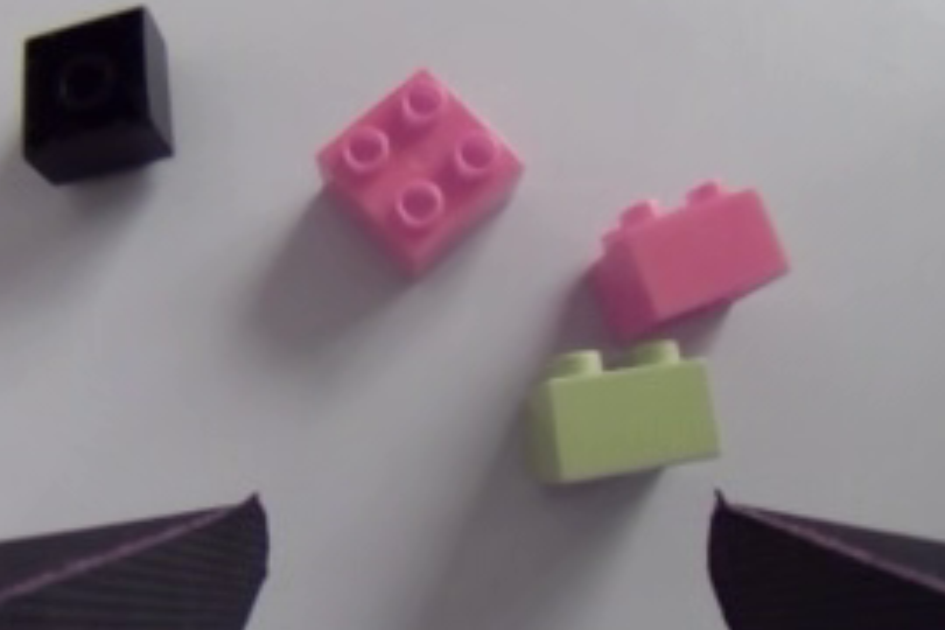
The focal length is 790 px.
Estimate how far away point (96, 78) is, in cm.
15.8
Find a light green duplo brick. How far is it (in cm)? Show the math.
Location: (624, 421)
Edges: (534, 424), (707, 395)
Size in pixels = √((707 − 534)² + (424 − 395)²) = 175 px
Physical size ≈ 3.3 cm
Depth = focal length × physical size ÷ size in pixels = 790 × 3.3 ÷ 175 = 14.9 cm
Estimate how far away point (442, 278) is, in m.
0.18
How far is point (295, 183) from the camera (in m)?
0.18
